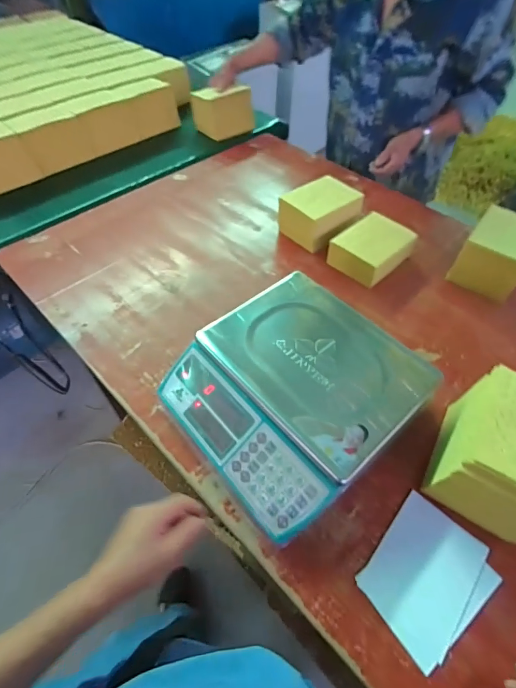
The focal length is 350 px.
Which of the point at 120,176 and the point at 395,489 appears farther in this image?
the point at 120,176

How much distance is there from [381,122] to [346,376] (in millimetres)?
851

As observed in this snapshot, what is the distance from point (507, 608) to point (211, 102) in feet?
4.26

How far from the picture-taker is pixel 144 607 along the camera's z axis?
107.7 centimetres

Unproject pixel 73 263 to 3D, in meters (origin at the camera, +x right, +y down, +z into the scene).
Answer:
(-0.416, -0.181, 0.795)

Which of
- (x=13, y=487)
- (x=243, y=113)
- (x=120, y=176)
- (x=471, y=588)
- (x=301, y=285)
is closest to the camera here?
(x=471, y=588)

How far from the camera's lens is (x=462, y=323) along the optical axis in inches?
27.36

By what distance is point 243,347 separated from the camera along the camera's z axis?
1.722ft

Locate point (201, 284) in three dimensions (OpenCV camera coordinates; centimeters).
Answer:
(-12.0, -12.8, 75.6)

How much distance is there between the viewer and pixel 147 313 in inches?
27.68

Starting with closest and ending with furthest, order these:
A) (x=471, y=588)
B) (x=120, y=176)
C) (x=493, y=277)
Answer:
(x=471, y=588) → (x=493, y=277) → (x=120, y=176)

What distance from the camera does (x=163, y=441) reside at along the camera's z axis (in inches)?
21.17

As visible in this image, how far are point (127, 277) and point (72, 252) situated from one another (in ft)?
0.59

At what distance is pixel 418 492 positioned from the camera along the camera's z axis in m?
0.49

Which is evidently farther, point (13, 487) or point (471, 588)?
point (13, 487)

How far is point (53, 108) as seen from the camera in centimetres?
94.1

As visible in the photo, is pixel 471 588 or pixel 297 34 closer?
pixel 471 588

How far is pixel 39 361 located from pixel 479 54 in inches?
64.89

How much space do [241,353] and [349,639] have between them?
36.8 cm

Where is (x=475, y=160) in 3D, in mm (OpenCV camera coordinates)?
(1412, -1189, 2291)

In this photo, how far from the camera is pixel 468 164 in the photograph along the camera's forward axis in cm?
232.0

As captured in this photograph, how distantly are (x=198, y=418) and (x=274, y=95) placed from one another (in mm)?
2303

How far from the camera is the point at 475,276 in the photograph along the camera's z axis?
700 millimetres
